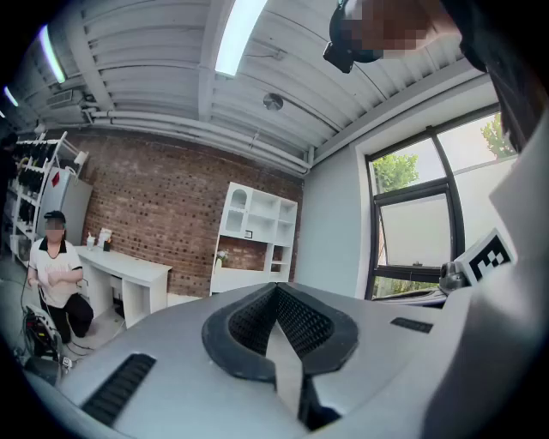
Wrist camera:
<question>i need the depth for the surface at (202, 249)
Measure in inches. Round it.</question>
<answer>Somewhere near 60in.</answer>
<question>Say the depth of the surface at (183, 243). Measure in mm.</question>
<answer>Roughly 1431mm from the viewpoint.</answer>
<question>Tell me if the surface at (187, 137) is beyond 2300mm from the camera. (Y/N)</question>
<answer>N</answer>
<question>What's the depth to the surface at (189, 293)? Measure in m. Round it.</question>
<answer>Maybe 1.36m.</answer>
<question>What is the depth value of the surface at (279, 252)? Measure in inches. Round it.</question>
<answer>Somewhere near 79in.</answer>
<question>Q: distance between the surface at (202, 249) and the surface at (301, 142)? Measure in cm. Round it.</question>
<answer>They're about 225cm apart.</answer>
